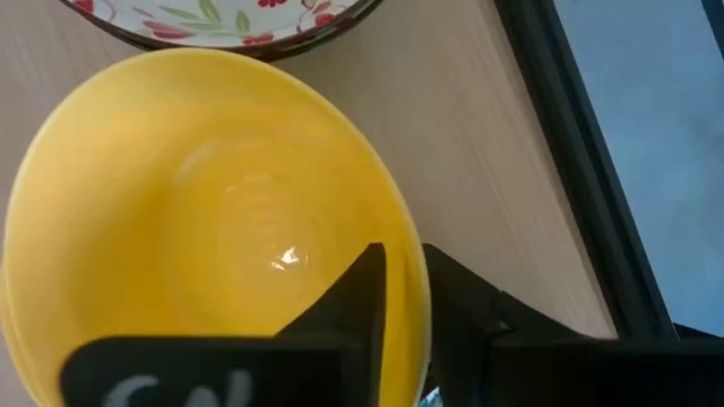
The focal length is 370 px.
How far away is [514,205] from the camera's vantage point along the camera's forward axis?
0.690 feet

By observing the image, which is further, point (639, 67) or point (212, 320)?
point (639, 67)

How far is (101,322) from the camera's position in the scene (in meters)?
0.11

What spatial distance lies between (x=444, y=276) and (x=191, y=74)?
0.09 metres

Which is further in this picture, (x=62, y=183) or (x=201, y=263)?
(x=201, y=263)

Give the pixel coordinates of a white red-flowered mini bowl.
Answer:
[227,23]

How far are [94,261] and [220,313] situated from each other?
46 millimetres

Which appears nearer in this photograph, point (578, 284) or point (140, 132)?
point (140, 132)

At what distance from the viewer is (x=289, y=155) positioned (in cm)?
13.2

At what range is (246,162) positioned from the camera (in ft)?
0.44

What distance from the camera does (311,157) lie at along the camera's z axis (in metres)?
0.13

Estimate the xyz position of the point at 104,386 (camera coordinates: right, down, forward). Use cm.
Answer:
(-2.5, 1.8, 3.6)

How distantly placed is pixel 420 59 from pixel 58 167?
0.578 feet

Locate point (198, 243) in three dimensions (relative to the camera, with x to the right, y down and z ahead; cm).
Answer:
(-6.1, 1.6, 13.8)

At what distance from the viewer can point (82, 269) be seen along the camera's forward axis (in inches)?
4.37

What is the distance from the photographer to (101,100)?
3.87 inches

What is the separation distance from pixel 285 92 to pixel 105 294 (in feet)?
0.29

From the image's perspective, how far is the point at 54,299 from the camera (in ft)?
0.34
